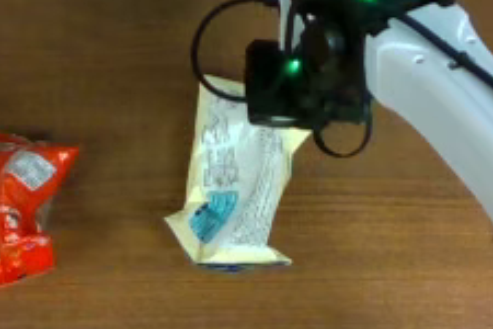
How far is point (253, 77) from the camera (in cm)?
80.6
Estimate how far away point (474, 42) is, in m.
0.600
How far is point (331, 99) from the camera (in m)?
0.774
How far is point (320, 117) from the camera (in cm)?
81.6
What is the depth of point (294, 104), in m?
0.805
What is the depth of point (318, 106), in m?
0.792
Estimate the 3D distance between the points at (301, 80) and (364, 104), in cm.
8.3
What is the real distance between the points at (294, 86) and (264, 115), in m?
0.035
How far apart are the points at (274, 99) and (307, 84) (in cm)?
4.5
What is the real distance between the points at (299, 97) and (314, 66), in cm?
4.8
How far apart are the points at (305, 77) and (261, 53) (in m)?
0.059
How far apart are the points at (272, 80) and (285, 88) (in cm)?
1.6
